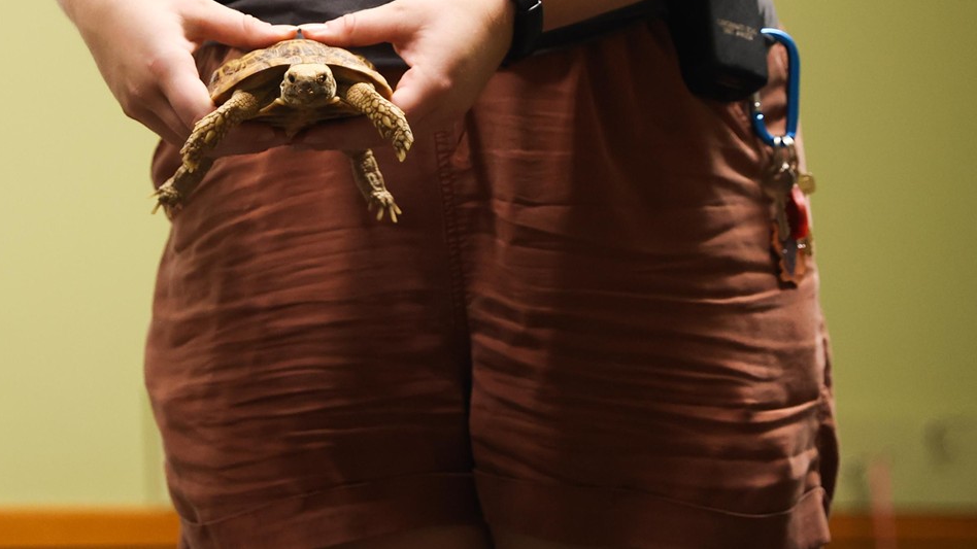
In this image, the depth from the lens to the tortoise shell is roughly 4 feet.
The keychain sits 4 feet from the camera.
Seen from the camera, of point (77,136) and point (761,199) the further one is point (77,136).
